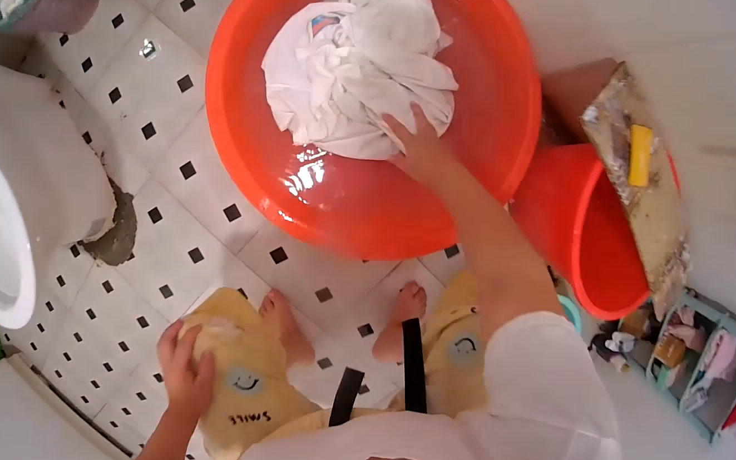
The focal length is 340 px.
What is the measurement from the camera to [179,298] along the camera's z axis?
2.628ft

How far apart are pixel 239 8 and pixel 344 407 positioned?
70.9 cm

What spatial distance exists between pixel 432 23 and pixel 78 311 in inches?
50.29

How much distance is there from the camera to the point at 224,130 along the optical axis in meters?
0.580

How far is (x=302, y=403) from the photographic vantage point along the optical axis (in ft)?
1.606

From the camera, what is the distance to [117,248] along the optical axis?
0.741m

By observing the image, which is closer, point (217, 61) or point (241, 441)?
point (241, 441)

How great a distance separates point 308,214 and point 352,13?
1.433 ft

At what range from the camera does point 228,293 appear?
23.53 inches

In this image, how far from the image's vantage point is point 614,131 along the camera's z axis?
1.433ft

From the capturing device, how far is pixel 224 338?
0.452 m

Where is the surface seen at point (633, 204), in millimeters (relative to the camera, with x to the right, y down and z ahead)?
(489, -37, 483)

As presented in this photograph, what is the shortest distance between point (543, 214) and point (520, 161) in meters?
0.117

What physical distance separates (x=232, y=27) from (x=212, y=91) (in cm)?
13.4

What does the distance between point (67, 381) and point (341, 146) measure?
134.5 centimetres

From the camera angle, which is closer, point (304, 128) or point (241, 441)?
point (241, 441)

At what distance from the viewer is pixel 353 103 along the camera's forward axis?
0.620 metres

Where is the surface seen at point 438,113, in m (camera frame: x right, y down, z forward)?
(0.148, -0.234, 0.660)

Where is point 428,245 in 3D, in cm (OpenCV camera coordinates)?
(14.0, 3.5, 78.2)

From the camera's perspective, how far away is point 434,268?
0.897m
